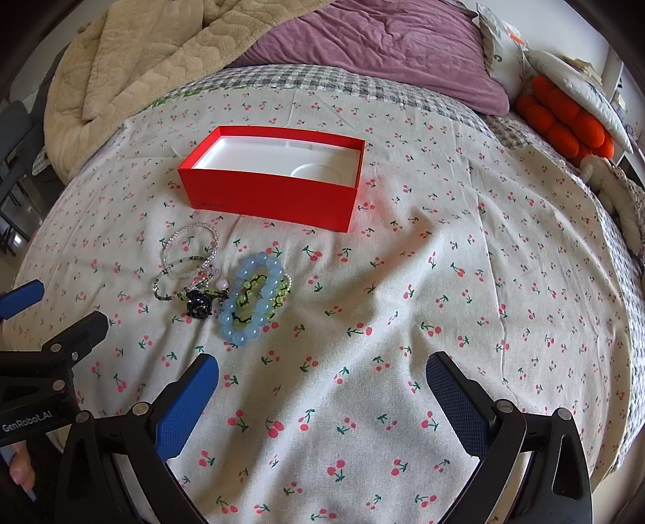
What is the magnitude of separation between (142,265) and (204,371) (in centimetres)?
18.3

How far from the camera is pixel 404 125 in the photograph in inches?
13.41

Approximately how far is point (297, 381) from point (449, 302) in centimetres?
15.1

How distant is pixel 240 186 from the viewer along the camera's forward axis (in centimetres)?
20.9

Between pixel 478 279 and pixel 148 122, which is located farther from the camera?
pixel 148 122

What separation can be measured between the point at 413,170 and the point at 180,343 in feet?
1.094

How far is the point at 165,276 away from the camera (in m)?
0.204

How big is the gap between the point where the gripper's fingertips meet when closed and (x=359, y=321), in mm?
54

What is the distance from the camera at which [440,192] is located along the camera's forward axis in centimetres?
28.1

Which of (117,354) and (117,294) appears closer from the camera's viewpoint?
(117,354)

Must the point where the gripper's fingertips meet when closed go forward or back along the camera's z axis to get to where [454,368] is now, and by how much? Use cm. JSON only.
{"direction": "back", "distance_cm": 4.3}

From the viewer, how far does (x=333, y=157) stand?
0.242 meters

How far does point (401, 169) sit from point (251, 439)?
1.065 feet

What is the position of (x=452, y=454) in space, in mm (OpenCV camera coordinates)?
(100, 133, 141)

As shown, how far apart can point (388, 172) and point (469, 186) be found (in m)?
0.131

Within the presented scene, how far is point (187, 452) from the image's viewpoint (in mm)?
132

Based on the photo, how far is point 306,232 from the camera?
237 mm

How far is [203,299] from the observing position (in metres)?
0.186

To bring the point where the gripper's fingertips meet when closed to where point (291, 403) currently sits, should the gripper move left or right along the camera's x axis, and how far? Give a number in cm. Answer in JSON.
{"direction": "left", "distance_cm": 2.2}

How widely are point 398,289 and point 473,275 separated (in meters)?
0.099

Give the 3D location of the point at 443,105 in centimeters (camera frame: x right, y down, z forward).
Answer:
(25.3, -37.6, 38.0)

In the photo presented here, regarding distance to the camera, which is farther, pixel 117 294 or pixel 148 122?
pixel 148 122

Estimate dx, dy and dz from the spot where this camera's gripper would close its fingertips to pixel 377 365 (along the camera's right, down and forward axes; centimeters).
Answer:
(3.9, 2.5, 4.7)

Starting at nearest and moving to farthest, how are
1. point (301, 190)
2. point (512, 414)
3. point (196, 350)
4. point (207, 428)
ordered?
point (512, 414) → point (207, 428) → point (196, 350) → point (301, 190)

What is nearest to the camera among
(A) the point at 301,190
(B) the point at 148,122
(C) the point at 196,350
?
(C) the point at 196,350

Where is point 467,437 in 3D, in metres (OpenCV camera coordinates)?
(0.050, 0.054, 0.064)

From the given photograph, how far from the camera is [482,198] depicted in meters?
0.280
